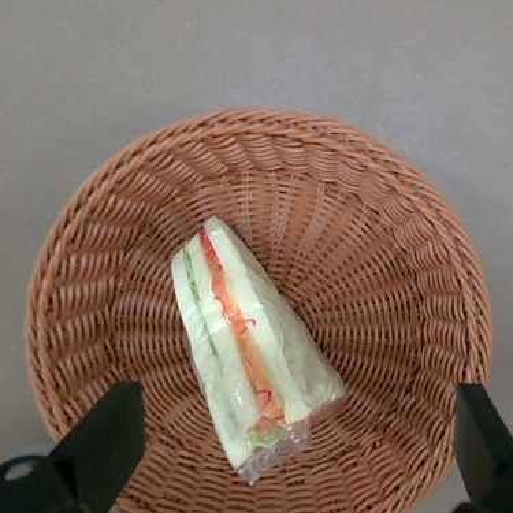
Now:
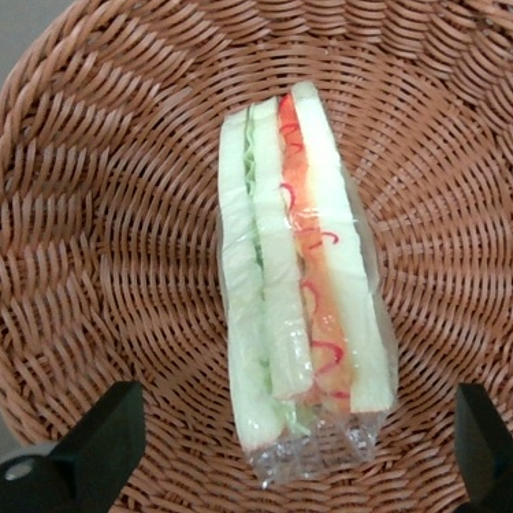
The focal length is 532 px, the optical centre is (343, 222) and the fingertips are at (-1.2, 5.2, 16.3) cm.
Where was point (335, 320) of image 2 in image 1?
[264, 374]
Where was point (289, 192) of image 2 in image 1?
[220, 301]
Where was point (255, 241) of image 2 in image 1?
[209, 340]
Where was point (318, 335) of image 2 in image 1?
[258, 386]
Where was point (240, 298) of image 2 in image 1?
[208, 380]
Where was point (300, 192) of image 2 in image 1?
[226, 299]
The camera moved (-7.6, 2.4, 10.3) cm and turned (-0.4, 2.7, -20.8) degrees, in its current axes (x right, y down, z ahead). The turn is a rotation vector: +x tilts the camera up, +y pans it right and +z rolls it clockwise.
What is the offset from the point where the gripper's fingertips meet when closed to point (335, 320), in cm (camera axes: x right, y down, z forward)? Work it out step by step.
Same point in image 1: (264, 374)
Lens distortion: small
Corrected for the turn = (264, 374) rotated by (0.4, -2.7, 20.8) degrees = (190, 329)
Disparity in x = 190 − 335 = -145 px
Pixels from centre = 190 − 343 = -153 px
Depth = (focal length × move right − pixels from centre × move ahead) ÷ disparity = (532 × (-7.6) − (-153) × 10.3) ÷ (-145) = (-4043.2 − (-1575.9)) ÷ (-145) = -2467.3 ÷ (-145) = 17.0 cm
Right of the camera = (x − centre x) × depth ÷ focal length = (335 − 343) × 17.0 ÷ 532 = -0.3 cm
Down from the camera = (y − centre y) × depth ÷ focal length = (320 − 222) × 17.0 ÷ 532 = 3.1 cm
Offset = (right, down, depth) − fingertips = (-0.3, 3.1, 17.0) − (-1.2, 5.2, 16.3) = (0.9, -2.1, 0.7) cm
Between the fingers? no
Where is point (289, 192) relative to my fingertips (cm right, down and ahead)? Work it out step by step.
Same point in image 1: (220, 301)
Lens distortion: small
Corrected for the turn = (220, 301) rotated by (0.4, -2.7, 20.8) degrees = (174, 244)
Disparity in x = 174 − 289 = -115 px
Pixels from centre = 174 − 343 = -169 px
Depth = (focal length × move right − pixels from centre × move ahead) ÷ disparity = (532 × (-7.6) − (-169) × 10.3) ÷ (-115) = (-4043.2 − (-1740.7)) ÷ (-115) = -2302.5 ÷ (-115) = 20.0 cm
Right of the camera = (x − centre x) × depth ÷ focal length = (289 − 343) × 20.0 ÷ 532 = -2.0 cm
Down from the camera = (y − centre y) × depth ÷ focal length = (192 − 222) × 20.0 ÷ 532 = -1.1 cm
Offset = (right, down, depth) − fingertips = (-2.0, -1.1, 20.0) − (-1.2, 5.2, 16.3) = (-0.8, -6.3, 3.7) cm
Between the fingers? no
